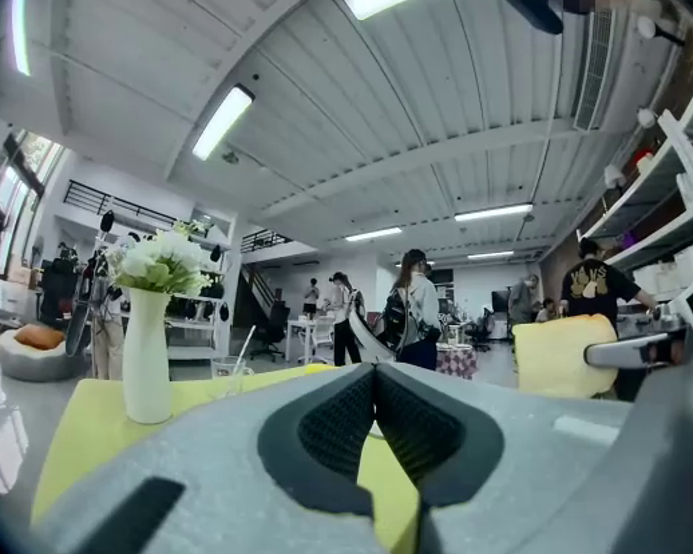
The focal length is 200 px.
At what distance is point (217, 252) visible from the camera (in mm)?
2878

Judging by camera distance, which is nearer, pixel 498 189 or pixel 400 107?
pixel 400 107

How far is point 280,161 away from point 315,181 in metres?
0.615

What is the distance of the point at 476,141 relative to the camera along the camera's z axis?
162.7 cm

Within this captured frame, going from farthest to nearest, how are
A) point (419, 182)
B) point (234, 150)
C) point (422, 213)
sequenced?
point (422, 213), point (419, 182), point (234, 150)

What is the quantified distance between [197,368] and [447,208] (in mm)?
4864

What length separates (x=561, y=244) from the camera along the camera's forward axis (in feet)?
11.008

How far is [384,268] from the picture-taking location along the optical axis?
5.517 m

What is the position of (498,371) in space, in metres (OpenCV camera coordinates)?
(2.523, 1.670, 2.721)

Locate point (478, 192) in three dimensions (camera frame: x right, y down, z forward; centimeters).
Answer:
(208.0, -135.4, 264.4)

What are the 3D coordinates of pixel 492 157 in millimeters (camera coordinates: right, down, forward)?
(1815, -1511, 1893)

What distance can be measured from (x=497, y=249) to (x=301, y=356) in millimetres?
5415

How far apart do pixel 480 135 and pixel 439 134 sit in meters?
0.462

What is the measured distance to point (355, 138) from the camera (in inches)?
79.92

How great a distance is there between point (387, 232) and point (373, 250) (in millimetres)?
1703

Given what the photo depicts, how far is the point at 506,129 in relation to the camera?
140.4 centimetres

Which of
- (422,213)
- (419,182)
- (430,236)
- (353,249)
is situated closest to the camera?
(419,182)

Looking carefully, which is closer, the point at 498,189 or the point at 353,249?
the point at 498,189

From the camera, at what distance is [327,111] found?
169.5cm

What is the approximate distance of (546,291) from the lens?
161.36 inches

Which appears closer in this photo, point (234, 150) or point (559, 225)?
point (234, 150)

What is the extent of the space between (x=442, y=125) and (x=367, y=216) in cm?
234.7

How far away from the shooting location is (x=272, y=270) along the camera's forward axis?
5762mm
